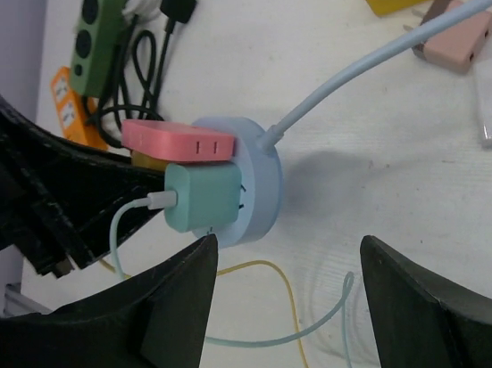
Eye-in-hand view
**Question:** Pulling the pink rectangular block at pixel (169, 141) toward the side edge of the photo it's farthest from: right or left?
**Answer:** right

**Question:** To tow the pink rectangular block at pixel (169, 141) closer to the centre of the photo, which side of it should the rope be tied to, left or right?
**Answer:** right

